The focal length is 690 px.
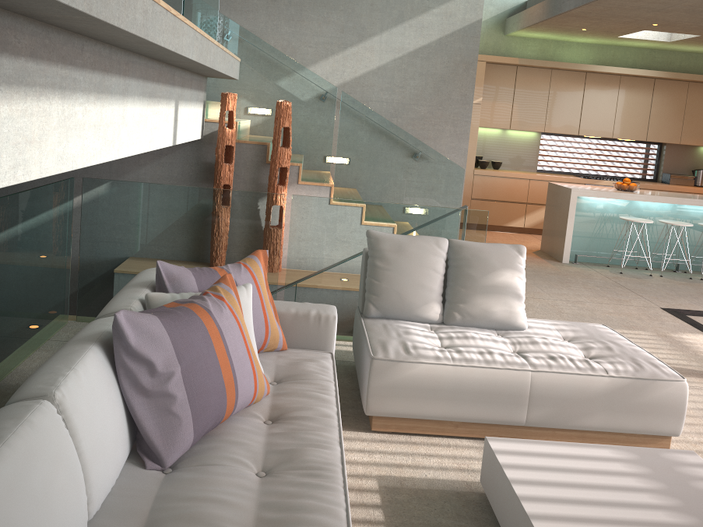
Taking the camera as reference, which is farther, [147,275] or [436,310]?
[436,310]

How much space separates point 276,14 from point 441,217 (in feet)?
13.4

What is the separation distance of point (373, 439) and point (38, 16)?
236 cm

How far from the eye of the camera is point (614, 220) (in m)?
8.47

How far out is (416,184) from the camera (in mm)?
6723

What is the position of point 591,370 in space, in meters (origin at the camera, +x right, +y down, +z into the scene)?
(1.18, 0.52, 3.48)

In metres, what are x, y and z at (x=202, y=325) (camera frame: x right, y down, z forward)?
(-0.51, 0.21, 2.38)

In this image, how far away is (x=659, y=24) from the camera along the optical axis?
8.20 meters

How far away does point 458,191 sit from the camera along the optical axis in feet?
22.2

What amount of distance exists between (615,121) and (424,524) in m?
8.96

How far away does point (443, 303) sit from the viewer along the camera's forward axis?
13.6 feet

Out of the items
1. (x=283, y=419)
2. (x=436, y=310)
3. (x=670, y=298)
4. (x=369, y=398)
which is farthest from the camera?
(x=670, y=298)

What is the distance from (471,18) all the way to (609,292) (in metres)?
3.37

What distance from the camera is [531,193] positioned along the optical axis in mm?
10247

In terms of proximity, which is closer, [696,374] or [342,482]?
[342,482]

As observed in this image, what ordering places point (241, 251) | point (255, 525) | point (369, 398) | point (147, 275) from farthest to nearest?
point (241, 251) → point (369, 398) → point (147, 275) → point (255, 525)

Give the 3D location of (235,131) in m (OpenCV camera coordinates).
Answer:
(-1.10, -1.25, 6.42)

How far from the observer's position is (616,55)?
10482 mm

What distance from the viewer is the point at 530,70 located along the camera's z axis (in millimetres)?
10063

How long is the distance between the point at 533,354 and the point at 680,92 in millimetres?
8318

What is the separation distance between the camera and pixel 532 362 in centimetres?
349

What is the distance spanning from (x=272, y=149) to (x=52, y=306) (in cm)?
287

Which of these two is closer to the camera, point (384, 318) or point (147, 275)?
point (147, 275)
